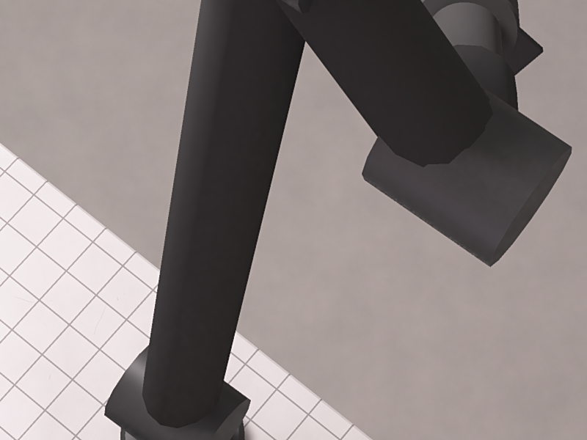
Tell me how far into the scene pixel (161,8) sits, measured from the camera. 2.26 metres
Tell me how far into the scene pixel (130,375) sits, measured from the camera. 1.26 metres
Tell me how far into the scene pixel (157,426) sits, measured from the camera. 1.25 metres
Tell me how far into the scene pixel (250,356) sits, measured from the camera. 1.41 metres
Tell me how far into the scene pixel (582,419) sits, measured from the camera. 2.08 metres
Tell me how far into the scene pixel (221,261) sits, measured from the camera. 1.05 metres
